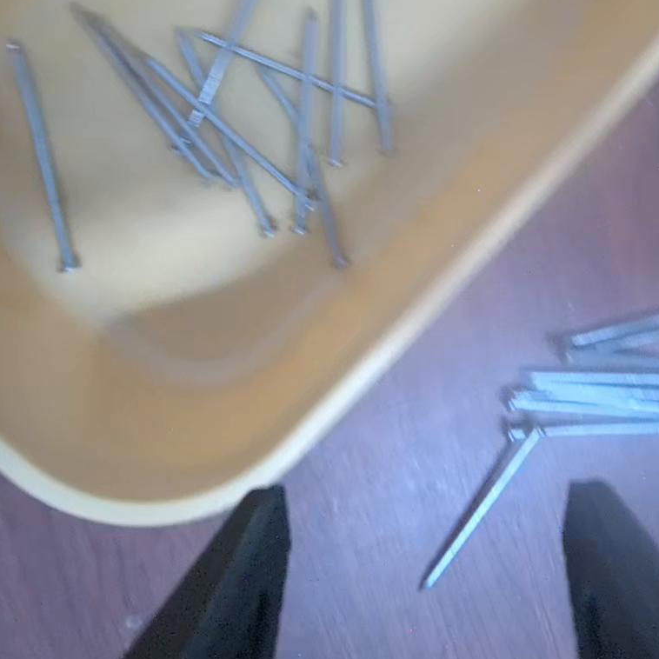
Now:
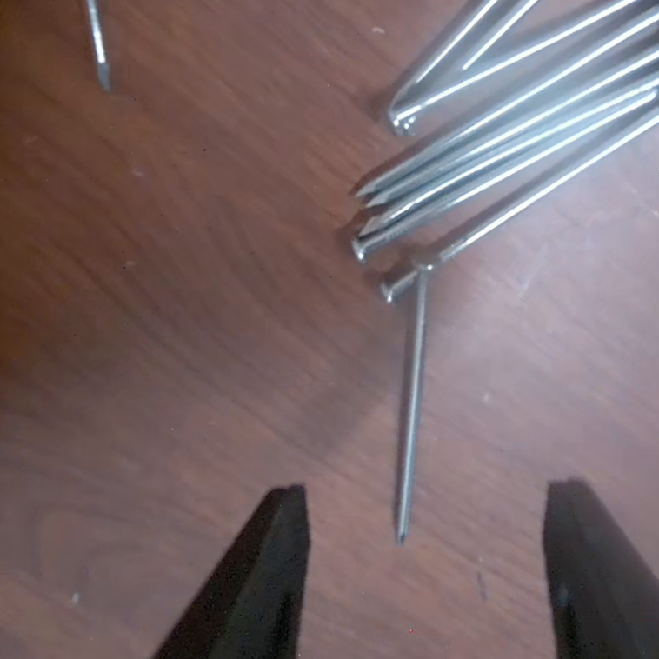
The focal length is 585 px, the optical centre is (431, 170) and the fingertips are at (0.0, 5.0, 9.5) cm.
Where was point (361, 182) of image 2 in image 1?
[534, 369]
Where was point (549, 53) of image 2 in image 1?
[637, 366]
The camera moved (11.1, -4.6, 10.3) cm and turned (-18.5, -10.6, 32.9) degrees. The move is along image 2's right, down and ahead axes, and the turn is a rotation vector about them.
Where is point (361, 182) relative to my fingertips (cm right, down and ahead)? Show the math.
Same point in image 1: (534, 369)
Lens distortion: small
Without the rotation = (534, 369) rotated by (18.5, 10.6, -32.9) degrees = (682, 69)
Shift in x = 682 - 361 = 321 px
Pixels from centre = 682 - 431 = 251 px
Depth = (focal length * move right - pixels from centre * move ahead) / shift = (585 * 11.1 - 251 * 10.3) / 321 = (6493.5 - 2585.3) / 321 = 3908.2 / 321 = 12.2 cm
Right of the camera = (x - centre x) * depth / focal length = (361 - 431) * 12.2 / 585 = -1.5 cm
Down from the camera = (y - centre y) * depth / focal length = (182 - 170) * 12.2 / 585 = 0.3 cm
Offset = (right, down, depth) - fingertips = (-1.5, 0.3, 12.2) - (0.0, 5.0, 9.5) = (-1.5, -4.7, 2.7) cm
Between the fingers? no
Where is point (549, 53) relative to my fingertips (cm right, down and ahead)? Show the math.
Same point in image 1: (637, 366)
Lens distortion: small
Without the rotation = (637, 366) rotated by (18.5, 10.6, -32.9) degrees = (785, 5)
Shift in x = 785 - 549 = 236 px
Pixels from centre = 785 - 431 = 354 px
Depth = (focal length * move right - pixels from centre * move ahead) / shift = (585 * 11.1 - 354 * 10.3) / 236 = (6493.5 - 3646.2) / 236 = 2847.3 / 236 = 12.1 cm
Right of the camera = (x - centre x) * depth / focal length = (549 - 431) * 12.1 / 585 = 2.4 cm
Down from the camera = (y - centre y) * depth / focal length = (53 - 170) * 12.1 / 585 = -2.4 cm
Offset = (right, down, depth) - fingertips = (2.4, -2.4, 12.1) - (0.0, 5.0, 9.5) = (2.4, -7.4, 2.6) cm
Between the fingers? no
